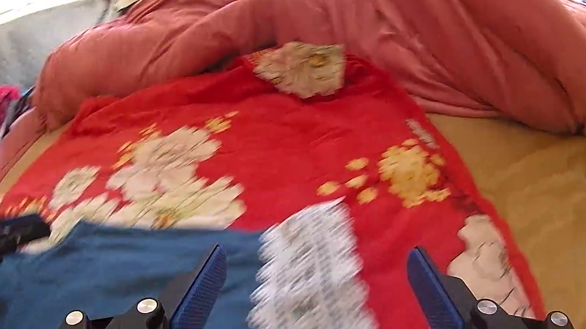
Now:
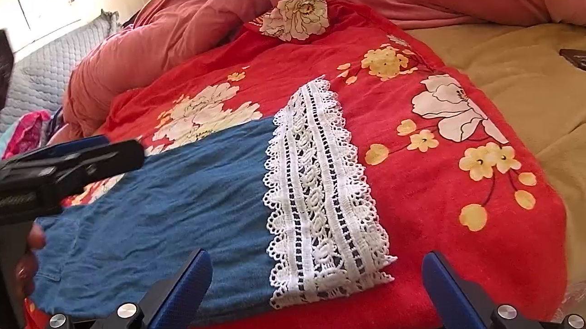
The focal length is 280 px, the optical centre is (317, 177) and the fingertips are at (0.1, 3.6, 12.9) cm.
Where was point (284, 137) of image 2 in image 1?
[276, 298]
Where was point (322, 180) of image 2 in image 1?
out of view
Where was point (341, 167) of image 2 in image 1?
out of view
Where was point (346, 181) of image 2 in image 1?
out of view
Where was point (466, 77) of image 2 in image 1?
[505, 224]
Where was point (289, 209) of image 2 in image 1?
out of view
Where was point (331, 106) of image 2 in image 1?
[349, 275]
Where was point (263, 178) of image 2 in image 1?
out of view
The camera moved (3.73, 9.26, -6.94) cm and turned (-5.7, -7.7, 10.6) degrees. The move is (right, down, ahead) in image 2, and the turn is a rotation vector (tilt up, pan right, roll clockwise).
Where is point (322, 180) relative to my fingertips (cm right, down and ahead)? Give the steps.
Same point in image 1: out of view, so can't triangulate
Estimated depth ≈ 17.3 cm
Right of the camera = (x - centre x) · depth / focal length = (322 - 317) · 17.3 / 280 = 0.3 cm
Down from the camera = (y - centre y) · depth / focal length = (180 - 177) · 17.3 / 280 = 0.2 cm
Offset = (right, down, depth) - fingertips = (0.3, 0.2, 17.3) - (0.1, 3.6, 12.9) = (0.2, -3.4, 4.4) cm
If I closed now, would that point be between the fingertips? no
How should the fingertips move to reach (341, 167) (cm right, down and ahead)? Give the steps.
Same point in image 1: out of view, so can't triangulate
Estimated depth ≈ 17.6 cm
Right of the camera = (x - centre x) · depth / focal length = (341 - 317) · 17.6 / 280 = 1.5 cm
Down from the camera = (y - centre y) · depth / focal length = (167 - 177) · 17.6 / 280 = -0.6 cm
Offset = (right, down, depth) - fingertips = (1.5, -0.6, 17.6) - (0.1, 3.6, 12.9) = (1.4, -4.2, 4.7) cm
If I closed now, would that point be between the fingertips? no
